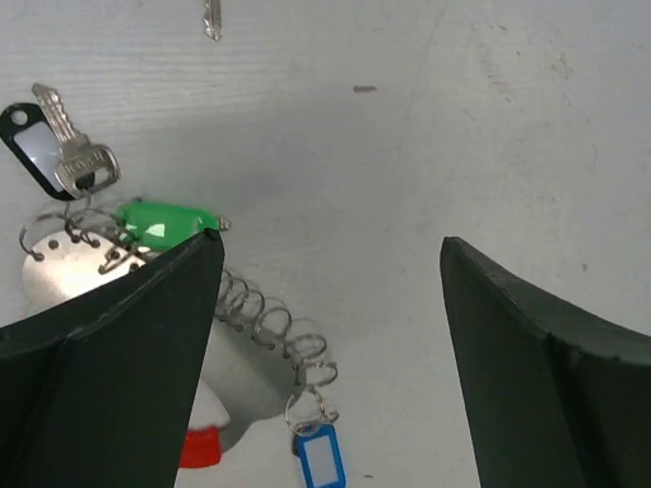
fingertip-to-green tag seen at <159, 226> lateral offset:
Left: 8cm
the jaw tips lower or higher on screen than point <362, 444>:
Higher
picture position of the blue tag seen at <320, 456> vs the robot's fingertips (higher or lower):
Lower
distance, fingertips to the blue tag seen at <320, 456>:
18cm
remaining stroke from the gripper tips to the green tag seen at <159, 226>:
5cm
